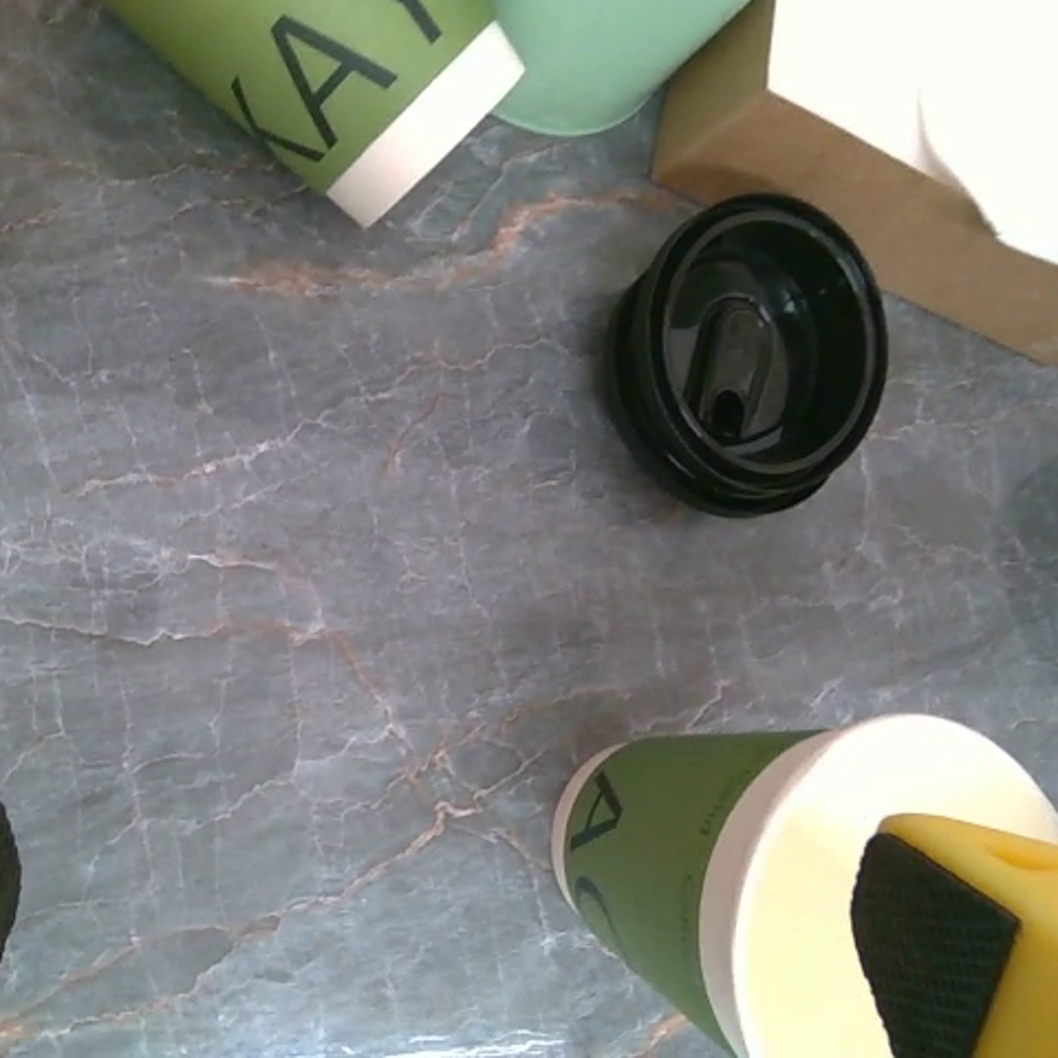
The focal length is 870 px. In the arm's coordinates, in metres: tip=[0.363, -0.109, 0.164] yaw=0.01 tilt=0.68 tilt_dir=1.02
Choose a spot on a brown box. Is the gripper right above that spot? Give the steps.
Brown box: at (743, 133)
Spot straight below the gripper: (217, 720)
Error right in the image ≈ 0.152 m
Error up in the image ≈ 0.175 m
Image right, in the arm's axes = (cos(yaw), sin(yaw)) = (cos(0.01), sin(0.01)) = (1.000, 0.010)
Image up, in the arm's axes = (-sin(yaw), cos(yaw)) = (-0.010, 1.000)
Move = error right × image right + error up × image up = 0.152 × (1.000, 0.010) + 0.175 × (-0.010, 1.000) = (0.150, 0.177) m
Target = tip + move = (0.363, -0.109) + (0.150, 0.177) = (0.513, 0.068) m
Length of the move = √(0.150² + 0.177²) = 0.232 m
Lined up (within 0.02 m)? 0.232 ≥ 0.02, so no
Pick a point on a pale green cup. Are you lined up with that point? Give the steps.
Pale green cup: at (596, 56)
Spot straight below the gripper: (217, 720)
Error right in the image ≈ 0.100 m
Error up in the image ≈ 0.189 m
Image right, in the arm's axes = (cos(yaw), sin(yaw)) = (cos(0.01), sin(0.01)) = (1.000, 0.010)
Image up, in the arm's axes = (-sin(yaw), cos(yaw)) = (-0.010, 1.000)
Move = error right × image right + error up × image up = 0.100 × (1.000, 0.010) + 0.189 × (-0.010, 1.000) = (0.098, 0.190) m
Target = tip + move = (0.363, -0.109) + (0.098, 0.190) = (0.461, 0.081) m
Length of the move = √(0.098² + 0.190²) = 0.214 m
Lined up (within 0.02 m)? 0.214 ≥ 0.02, so no
